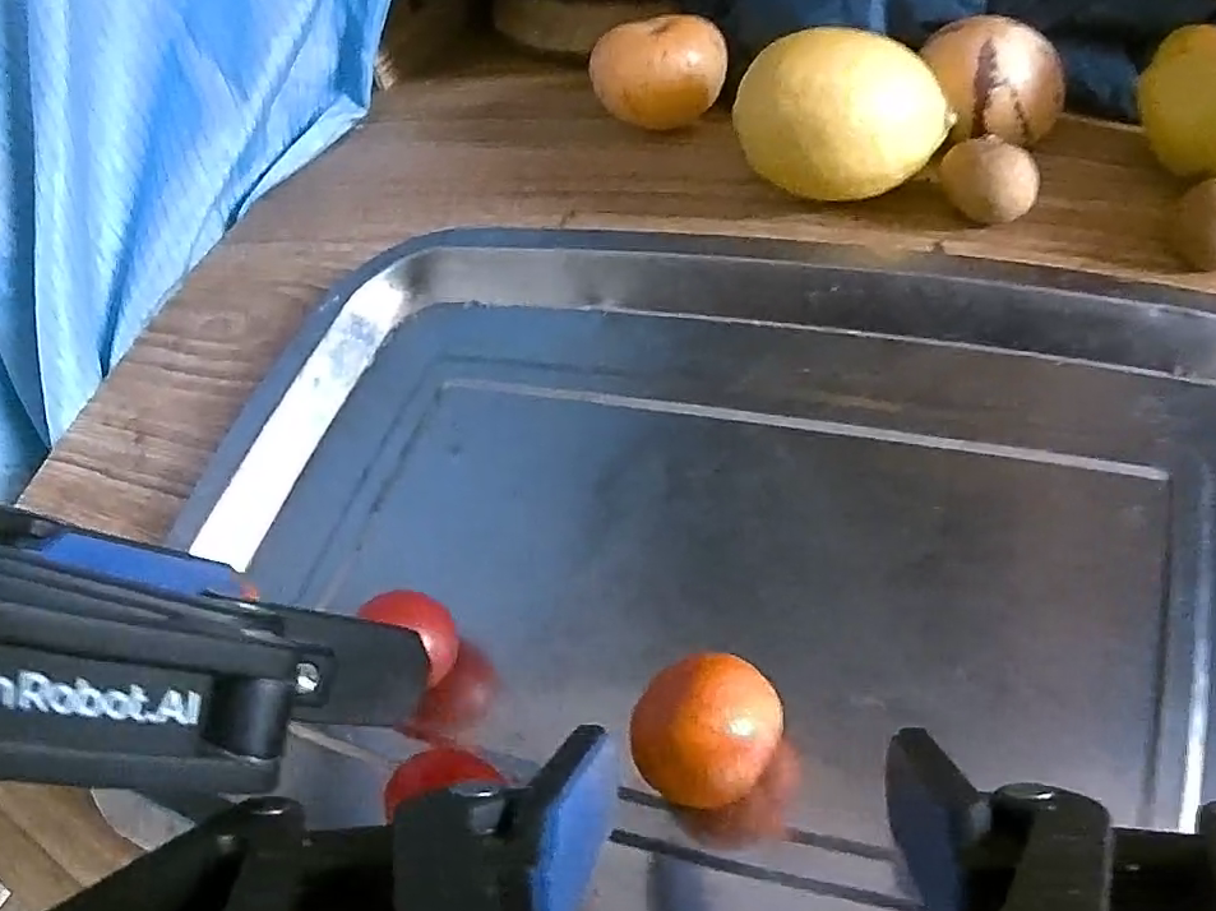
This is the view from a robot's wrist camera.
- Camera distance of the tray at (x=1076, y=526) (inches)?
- 8.2 in.
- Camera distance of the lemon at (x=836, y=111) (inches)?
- 9.9 in.
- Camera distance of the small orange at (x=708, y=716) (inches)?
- 6.7 in.
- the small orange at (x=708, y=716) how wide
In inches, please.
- 1.1 in.
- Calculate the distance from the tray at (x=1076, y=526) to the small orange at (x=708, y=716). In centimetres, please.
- 9.6 cm.
